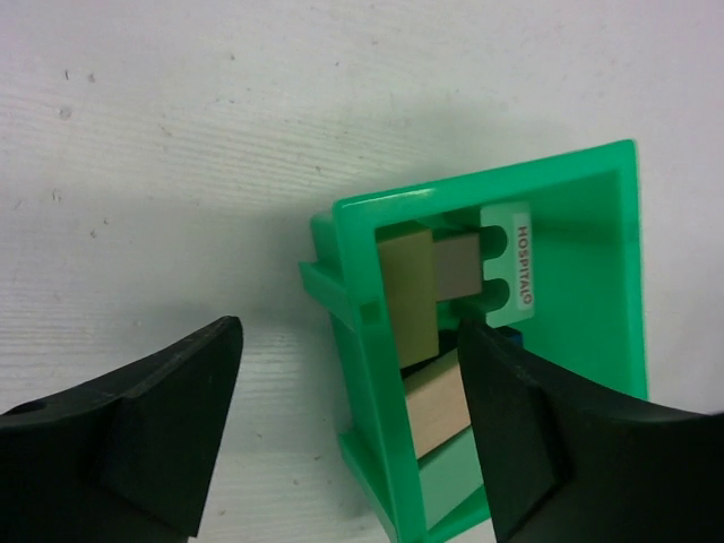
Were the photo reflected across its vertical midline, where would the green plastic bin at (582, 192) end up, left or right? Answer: left
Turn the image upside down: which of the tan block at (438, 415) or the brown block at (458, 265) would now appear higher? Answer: the tan block
